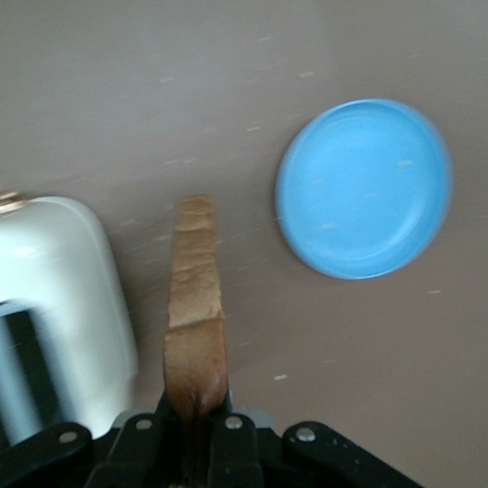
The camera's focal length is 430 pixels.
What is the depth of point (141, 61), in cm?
42.4
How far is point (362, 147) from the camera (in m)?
0.478
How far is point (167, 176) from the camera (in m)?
0.449
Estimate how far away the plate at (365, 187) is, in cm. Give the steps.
Actual size ≈ 19.9 cm
Opposite edges: (364, 99), (364, 278)
Size in pixels = 278 - 99 = 179 px
Depth = focal length × actual size / size in pixels = 430 × 19.9 / 179 = 47.8 cm
